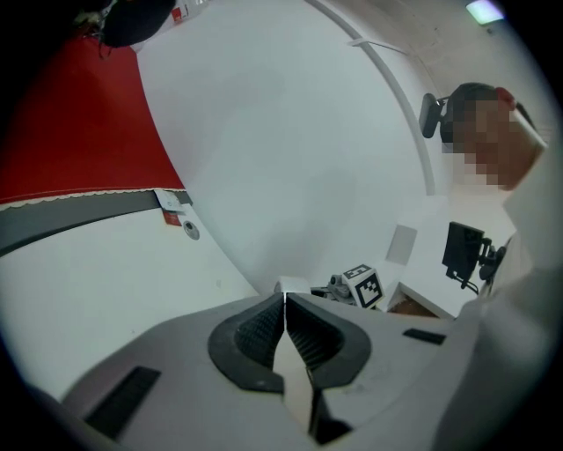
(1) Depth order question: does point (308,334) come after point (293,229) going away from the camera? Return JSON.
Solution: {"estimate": false}
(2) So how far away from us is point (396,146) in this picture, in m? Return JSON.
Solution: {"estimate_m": 0.602}
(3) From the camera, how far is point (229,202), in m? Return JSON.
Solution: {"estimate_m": 0.493}
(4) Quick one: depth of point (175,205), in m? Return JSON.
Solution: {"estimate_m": 0.316}
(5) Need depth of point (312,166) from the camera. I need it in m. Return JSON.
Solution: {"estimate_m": 0.533}
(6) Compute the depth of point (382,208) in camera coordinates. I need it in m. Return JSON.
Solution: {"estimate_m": 0.647}
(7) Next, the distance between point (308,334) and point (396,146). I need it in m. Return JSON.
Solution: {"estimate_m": 1.030}
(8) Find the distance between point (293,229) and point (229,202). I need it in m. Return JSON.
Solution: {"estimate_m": 0.286}
